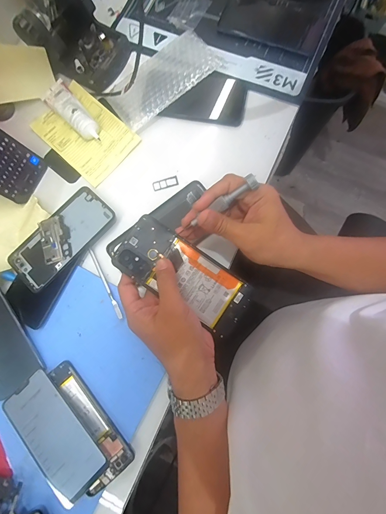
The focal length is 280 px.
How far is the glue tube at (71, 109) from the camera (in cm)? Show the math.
Edge pixels: (52, 85), (97, 139)
Physical size ~ 10.9 cm
Size in the image = sqrt((97 - 52)**2 + (139 - 85)**2) = 70 px
Distance from the camera = focal length * physical size / size in the image = 280 * 10.9 / 70 = 43.6 cm
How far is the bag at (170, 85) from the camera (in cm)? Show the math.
Edge pixels: (116, 114), (209, 47)
Physical size ~ 17.7 cm
Size in the image = sqrt((209 - 116)**2 + (114 - 47)**2) = 115 px
Distance from the camera = focal length * physical size / size in the image = 280 * 17.7 / 115 = 43.1 cm
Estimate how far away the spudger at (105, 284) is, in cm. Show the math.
Edge pixels: (89, 249), (122, 320)
Physical size ~ 10.8 cm
Size in the image = sqrt((122 - 89)**2 + (320 - 249)**2) = 78 px
Distance from the camera = focal length * physical size / size in the image = 280 * 10.8 / 78 = 38.8 cm
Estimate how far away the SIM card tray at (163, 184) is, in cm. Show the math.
Edge pixels: (152, 187), (177, 180)
Physical size ~ 3.9 cm
Size in the image = sqrt((177 - 152)**2 + (187 - 180)**2) = 26 px
Distance from the camera = focal length * physical size / size in the image = 280 * 3.9 / 26 = 42.0 cm
